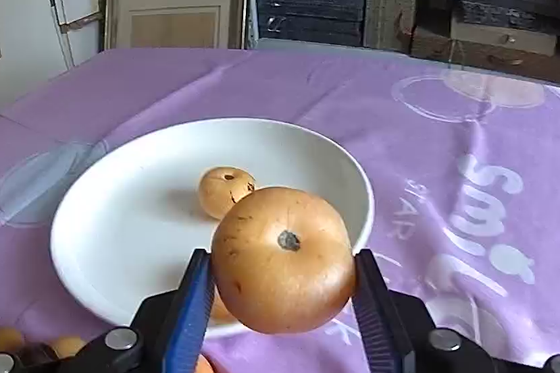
Q: Swinging the camera to the left, is the plate at [124, 226] lost from view earlier or later than the middle of the current shot?
A: later
Q: The plate at [124, 226] never gets reached by a sideways scan starting at the image centre if the scan goes which way, right or left?
A: right
